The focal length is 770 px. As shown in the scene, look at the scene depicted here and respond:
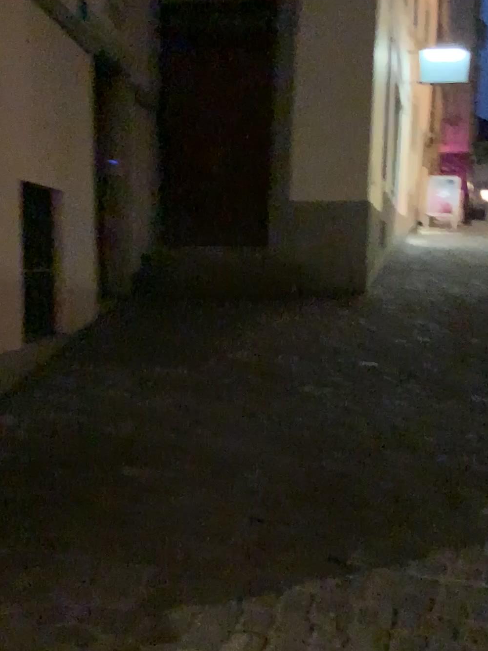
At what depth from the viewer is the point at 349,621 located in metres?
2.13

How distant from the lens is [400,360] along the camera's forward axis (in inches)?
188

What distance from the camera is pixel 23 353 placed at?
15.7ft

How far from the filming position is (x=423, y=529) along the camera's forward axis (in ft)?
8.70

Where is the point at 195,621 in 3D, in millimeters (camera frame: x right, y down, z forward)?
(-134, 820, 2133)

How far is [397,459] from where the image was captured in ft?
10.7

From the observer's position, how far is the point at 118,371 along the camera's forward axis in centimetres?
450

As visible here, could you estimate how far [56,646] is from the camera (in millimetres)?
2025

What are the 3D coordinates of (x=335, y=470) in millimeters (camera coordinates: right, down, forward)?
(372, 594, 3150)

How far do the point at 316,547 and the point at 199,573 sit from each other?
41 centimetres

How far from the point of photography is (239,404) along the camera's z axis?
13.0 feet

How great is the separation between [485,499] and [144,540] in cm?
127

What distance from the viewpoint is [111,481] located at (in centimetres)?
304

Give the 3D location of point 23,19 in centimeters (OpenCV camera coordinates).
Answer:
(-131, -181, 465)
